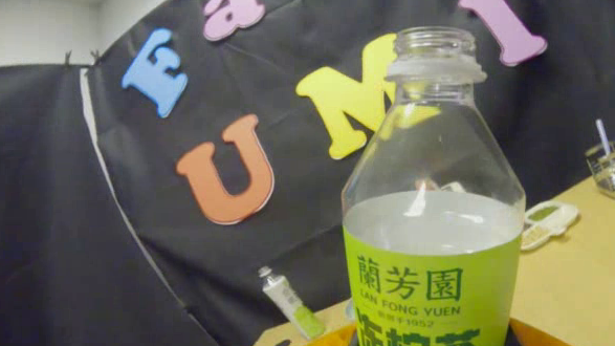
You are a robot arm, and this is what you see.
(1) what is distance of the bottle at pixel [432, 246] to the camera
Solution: ~8.1 centimeters
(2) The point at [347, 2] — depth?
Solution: ~83.4 centimeters
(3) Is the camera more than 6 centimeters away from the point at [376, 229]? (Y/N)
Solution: Y
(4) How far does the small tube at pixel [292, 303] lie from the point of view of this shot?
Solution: ~65.5 centimeters
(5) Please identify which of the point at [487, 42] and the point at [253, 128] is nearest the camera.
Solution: the point at [487, 42]
